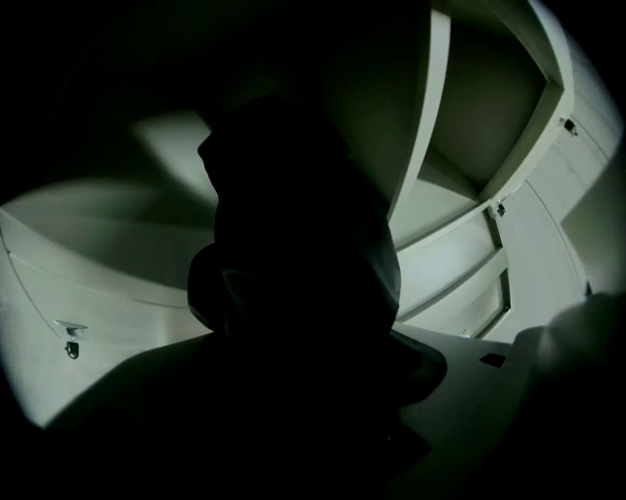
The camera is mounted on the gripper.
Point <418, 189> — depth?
225 mm
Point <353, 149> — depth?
223 mm
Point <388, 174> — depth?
165 mm
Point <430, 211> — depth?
202 mm
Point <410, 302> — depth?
182 mm
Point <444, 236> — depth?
186 mm
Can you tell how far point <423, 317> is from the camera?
172 mm
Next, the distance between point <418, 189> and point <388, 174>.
111 mm
